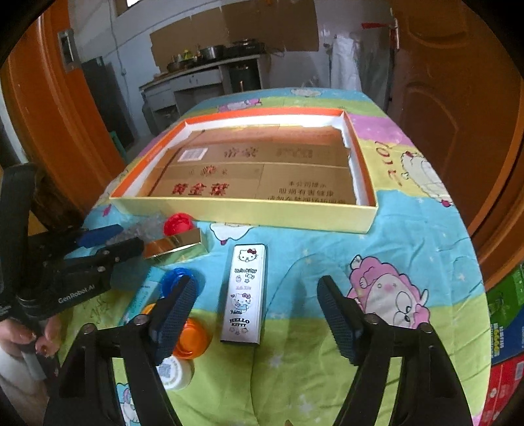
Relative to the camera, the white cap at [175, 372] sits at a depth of 10.0 cm.
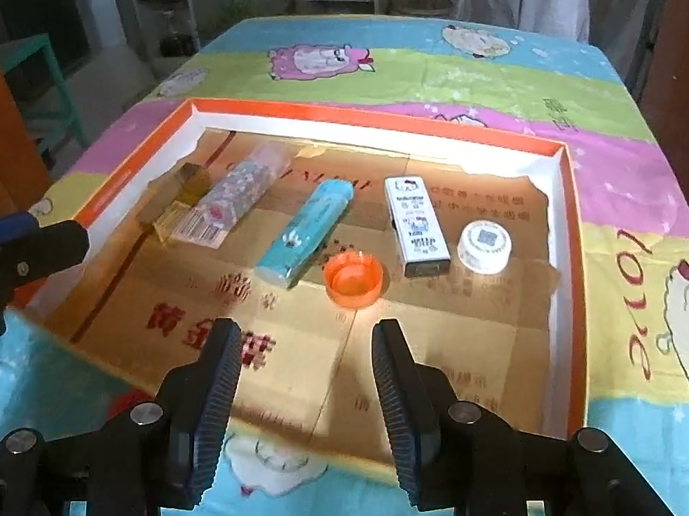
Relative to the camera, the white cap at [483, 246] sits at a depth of 22.2 cm.
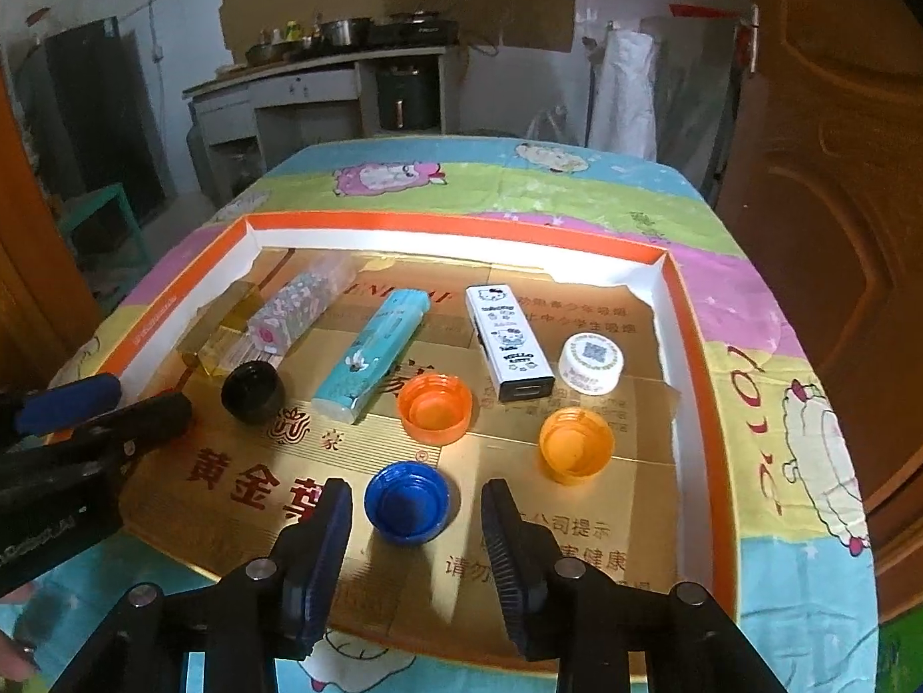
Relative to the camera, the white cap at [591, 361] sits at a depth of 17.4 cm.
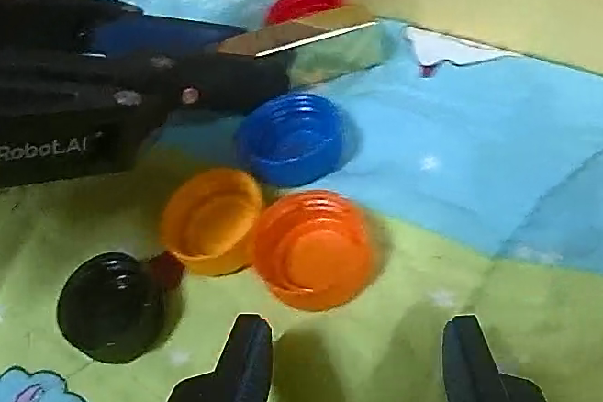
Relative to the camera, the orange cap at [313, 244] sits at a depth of 15.1 cm.
